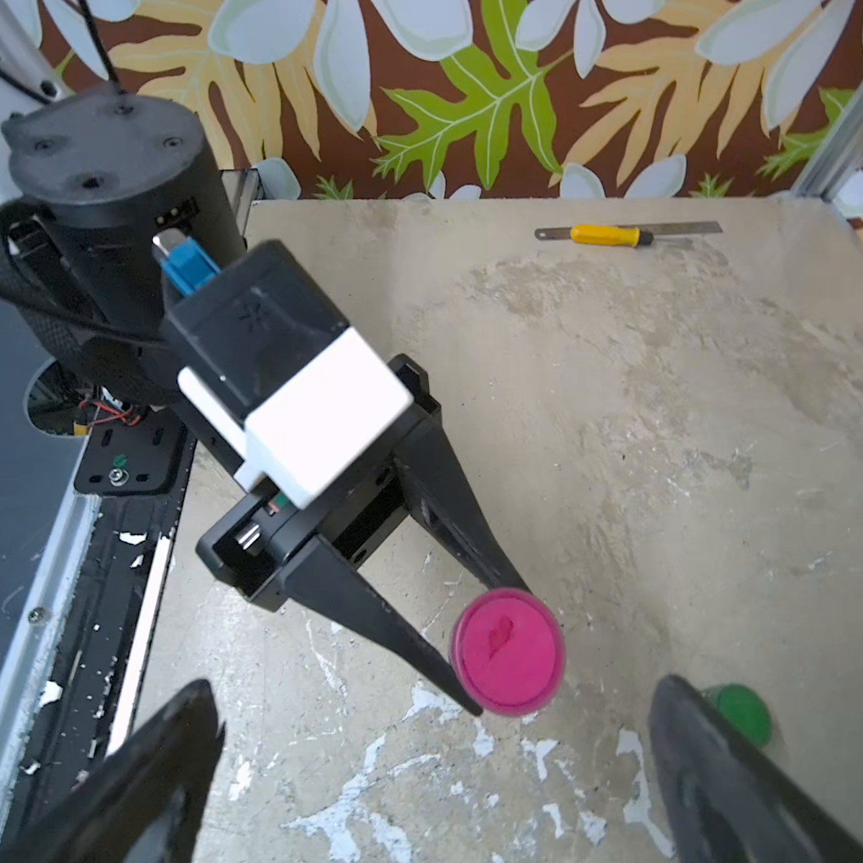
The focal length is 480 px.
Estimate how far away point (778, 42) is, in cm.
51.9
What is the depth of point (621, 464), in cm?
40.9
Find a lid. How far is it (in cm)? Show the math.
Location: (509, 642)
Edge pixels: (458, 677), (558, 628)
Size in the image = sqrt((558 - 458)^2 + (677 - 628)^2) = 111 px
Actual size ≈ 3.2 cm
Distance = focal length * actual size / size in the image = 480 * 3.2 / 111 = 13.8 cm
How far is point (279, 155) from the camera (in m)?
0.583
